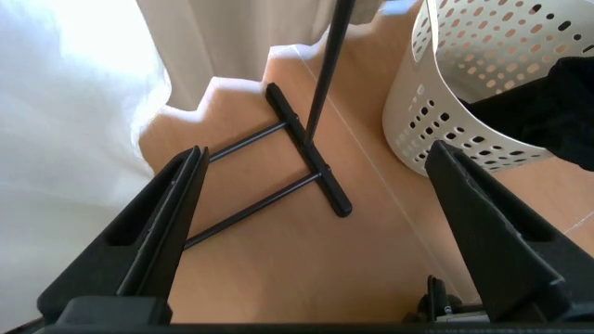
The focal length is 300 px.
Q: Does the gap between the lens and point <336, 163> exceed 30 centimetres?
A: Yes.
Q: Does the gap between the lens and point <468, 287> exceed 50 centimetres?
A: Yes.
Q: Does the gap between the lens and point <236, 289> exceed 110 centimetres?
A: No.
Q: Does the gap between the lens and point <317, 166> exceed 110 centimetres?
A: No.
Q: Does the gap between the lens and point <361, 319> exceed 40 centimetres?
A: Yes.
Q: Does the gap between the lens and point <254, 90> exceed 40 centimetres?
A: Yes.
